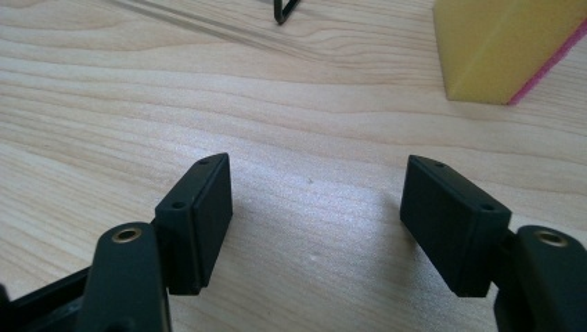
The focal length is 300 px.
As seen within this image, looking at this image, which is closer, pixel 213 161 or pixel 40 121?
pixel 213 161

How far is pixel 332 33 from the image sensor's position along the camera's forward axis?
6.04 inches

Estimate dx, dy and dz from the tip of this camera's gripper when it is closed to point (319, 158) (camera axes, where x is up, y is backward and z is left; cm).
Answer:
(0.9, -0.6, -0.1)

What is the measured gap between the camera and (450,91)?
0.130 metres

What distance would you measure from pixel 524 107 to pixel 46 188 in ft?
0.648

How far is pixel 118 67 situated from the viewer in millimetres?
141

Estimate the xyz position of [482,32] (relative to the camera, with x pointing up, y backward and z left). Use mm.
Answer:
(49, -109, -69)

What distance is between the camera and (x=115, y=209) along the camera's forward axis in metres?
0.108

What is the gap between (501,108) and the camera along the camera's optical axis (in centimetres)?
13.0

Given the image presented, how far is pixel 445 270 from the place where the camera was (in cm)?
7.3

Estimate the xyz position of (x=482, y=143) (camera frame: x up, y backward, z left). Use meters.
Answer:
(0.009, -0.122, -0.077)

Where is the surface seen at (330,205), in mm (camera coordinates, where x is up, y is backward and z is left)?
(-14, -109, -13)

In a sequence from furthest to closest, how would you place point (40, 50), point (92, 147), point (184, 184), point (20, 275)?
point (40, 50)
point (92, 147)
point (20, 275)
point (184, 184)

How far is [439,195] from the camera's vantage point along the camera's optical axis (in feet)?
0.247

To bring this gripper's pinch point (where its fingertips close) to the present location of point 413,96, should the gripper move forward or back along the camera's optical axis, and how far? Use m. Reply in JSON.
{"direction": "forward", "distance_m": 0.021}

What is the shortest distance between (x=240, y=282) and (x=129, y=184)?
56 millimetres

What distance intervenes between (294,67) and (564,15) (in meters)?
0.097

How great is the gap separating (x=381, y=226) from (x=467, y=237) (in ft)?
0.133

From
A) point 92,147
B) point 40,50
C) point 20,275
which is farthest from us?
point 40,50

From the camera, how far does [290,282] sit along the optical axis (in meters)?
0.096

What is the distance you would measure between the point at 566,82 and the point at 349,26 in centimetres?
10.5

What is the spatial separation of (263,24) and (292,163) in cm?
8.5

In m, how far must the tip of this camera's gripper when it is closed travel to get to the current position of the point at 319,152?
0.014

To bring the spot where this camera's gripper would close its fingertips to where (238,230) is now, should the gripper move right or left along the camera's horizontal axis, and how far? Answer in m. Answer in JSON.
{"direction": "left", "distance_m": 0.028}

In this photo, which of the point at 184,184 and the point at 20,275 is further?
the point at 20,275

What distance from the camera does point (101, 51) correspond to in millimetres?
147
